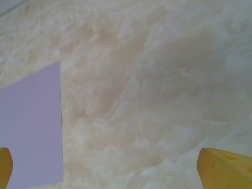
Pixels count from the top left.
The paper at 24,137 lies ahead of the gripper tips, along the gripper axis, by 6.7 inches.
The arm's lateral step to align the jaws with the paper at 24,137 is 5.1 inches to the left.
